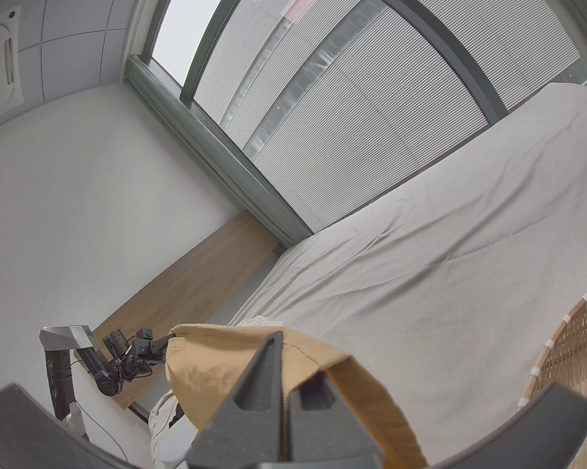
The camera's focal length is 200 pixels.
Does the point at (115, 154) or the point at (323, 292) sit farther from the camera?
the point at (115, 154)
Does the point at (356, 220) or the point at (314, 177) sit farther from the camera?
the point at (314, 177)
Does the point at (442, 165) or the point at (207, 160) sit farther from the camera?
the point at (207, 160)
